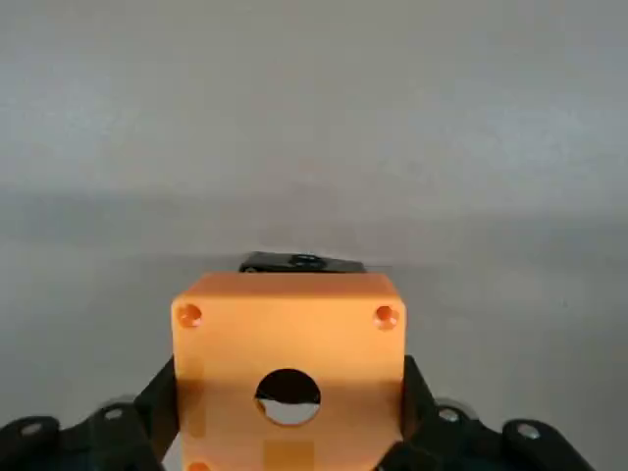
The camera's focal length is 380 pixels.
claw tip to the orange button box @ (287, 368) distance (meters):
0.033
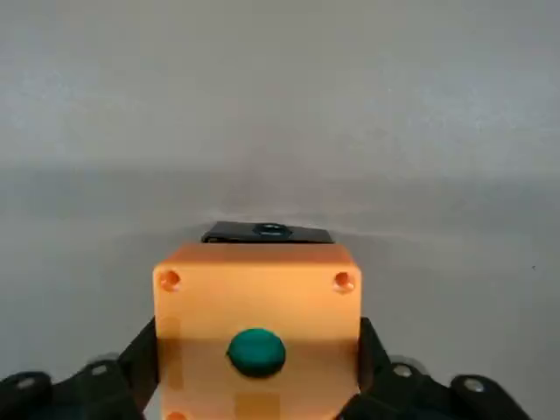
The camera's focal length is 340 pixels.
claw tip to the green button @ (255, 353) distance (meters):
0.030
